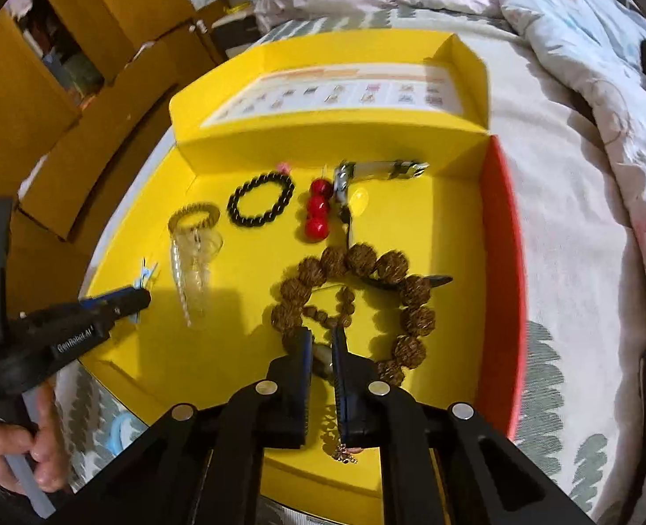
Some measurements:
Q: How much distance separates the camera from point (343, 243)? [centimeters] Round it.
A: 20 centimetres.
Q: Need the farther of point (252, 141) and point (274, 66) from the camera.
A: Point (274, 66).
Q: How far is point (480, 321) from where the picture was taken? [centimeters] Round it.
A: 15 centimetres.
